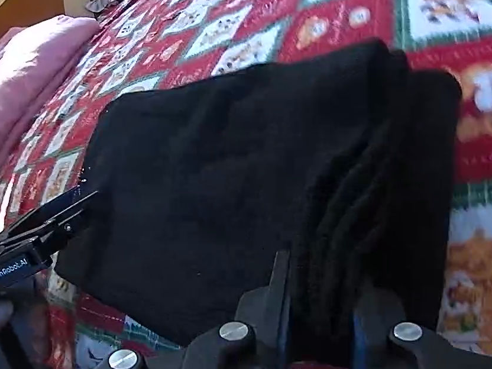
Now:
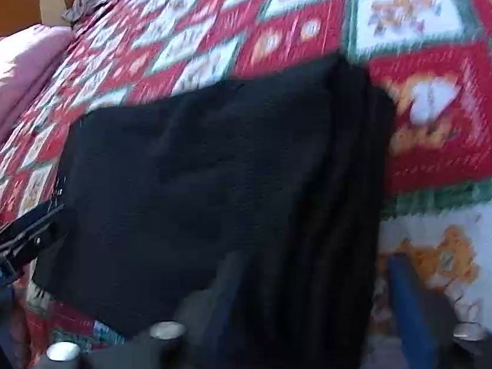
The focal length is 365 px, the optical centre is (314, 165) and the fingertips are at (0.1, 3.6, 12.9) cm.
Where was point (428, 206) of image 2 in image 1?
out of view
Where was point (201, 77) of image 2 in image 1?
[242, 62]
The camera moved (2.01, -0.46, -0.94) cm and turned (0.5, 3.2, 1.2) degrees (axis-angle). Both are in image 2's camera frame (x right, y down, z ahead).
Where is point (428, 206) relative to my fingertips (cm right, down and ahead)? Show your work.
Match in image 1: out of view, so can't triangulate
Depth ~ 14.7 cm
Right of the camera ~ 4.8 cm
Down from the camera ~ 1.7 cm
Offset = (right, down, depth) - fingertips = (4.8, 1.7, 14.7) - (0.1, 3.6, 12.9) = (4.7, -1.9, 1.8) cm
Between the fingers? no
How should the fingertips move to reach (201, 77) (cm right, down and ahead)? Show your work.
Match in image 1: (242, 62)
Lens distortion: too large to triangulate
Depth ~ 31.1 cm
Right of the camera ~ -10.2 cm
Down from the camera ~ -7.9 cm
Offset = (right, down, depth) - fingertips = (-10.2, -7.9, 31.1) - (0.1, 3.6, 12.9) = (-10.3, -11.5, 18.2) cm
Between the fingers? no
